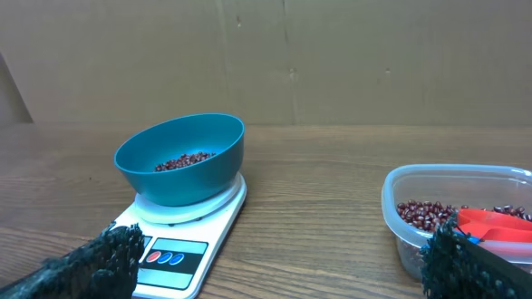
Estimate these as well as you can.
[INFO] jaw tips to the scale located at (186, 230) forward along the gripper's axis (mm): 193
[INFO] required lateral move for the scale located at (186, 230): left
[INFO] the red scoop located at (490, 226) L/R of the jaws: right
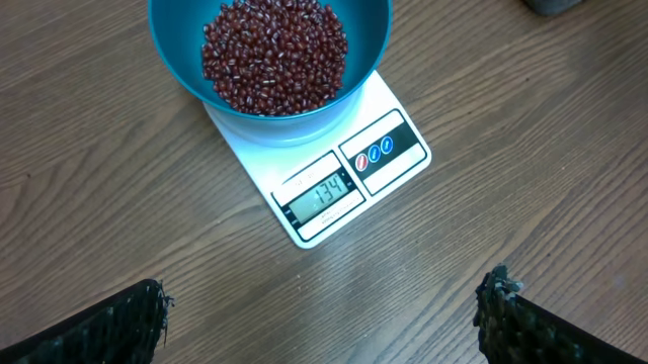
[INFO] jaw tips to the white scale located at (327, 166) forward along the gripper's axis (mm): 199
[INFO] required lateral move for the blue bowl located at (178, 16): left
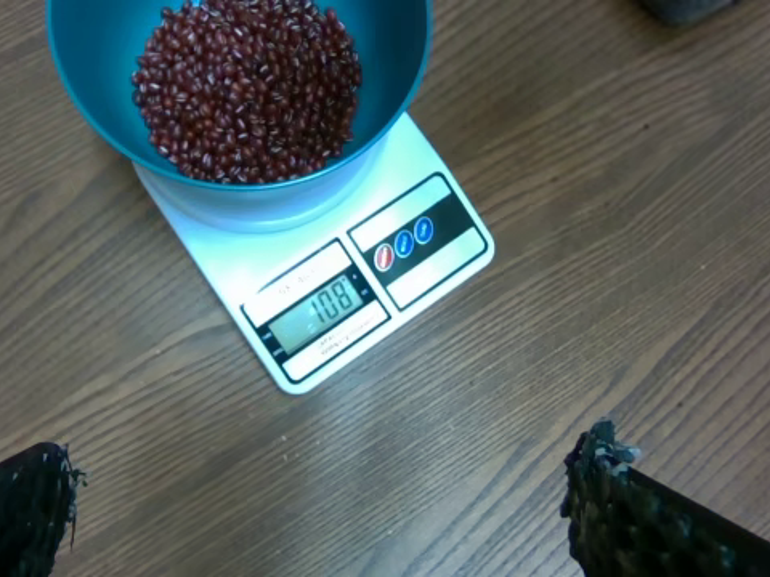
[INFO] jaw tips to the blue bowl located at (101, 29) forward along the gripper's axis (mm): 211
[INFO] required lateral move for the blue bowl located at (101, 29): left
